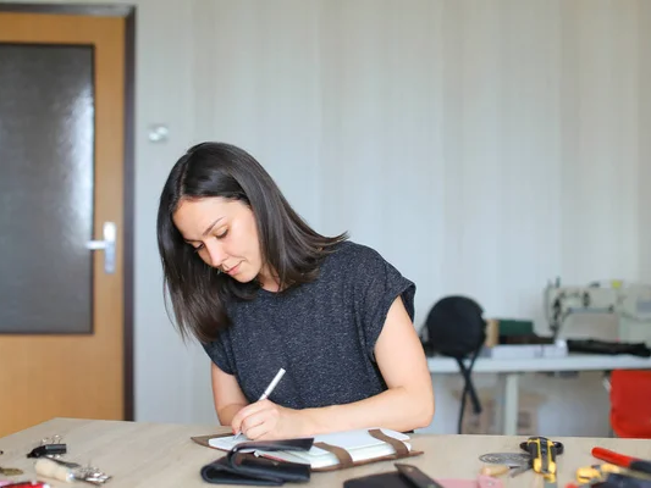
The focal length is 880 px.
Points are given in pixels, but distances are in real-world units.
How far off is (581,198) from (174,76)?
6.64 feet

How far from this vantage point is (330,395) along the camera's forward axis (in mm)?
1805

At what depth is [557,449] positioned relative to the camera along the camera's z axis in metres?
1.45

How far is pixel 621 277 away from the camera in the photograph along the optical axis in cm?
424

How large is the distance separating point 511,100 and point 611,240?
83 cm

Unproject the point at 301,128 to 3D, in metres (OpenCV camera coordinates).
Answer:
(-0.12, -0.54, 4.13)

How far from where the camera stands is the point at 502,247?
4202 mm

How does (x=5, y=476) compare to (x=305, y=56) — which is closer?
(x=5, y=476)

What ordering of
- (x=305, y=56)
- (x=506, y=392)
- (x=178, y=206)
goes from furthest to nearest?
(x=305, y=56) > (x=506, y=392) > (x=178, y=206)

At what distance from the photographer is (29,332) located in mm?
3988

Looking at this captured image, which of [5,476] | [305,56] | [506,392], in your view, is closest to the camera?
[5,476]

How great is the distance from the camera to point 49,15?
4024 millimetres

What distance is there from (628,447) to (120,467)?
859 millimetres

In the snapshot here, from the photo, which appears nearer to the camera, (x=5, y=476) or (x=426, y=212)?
(x=5, y=476)

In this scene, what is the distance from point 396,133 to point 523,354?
127cm

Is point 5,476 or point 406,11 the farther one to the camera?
point 406,11

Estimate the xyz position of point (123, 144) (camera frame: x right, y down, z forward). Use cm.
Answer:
(-93, -46, 405)

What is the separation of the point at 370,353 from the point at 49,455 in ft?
2.15

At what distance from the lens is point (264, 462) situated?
1.31 m

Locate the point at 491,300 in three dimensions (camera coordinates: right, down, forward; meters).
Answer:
(0.79, 0.27, 4.21)

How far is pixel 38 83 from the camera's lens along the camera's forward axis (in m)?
4.02

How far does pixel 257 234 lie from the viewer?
1.72 metres

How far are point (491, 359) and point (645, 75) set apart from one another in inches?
66.9
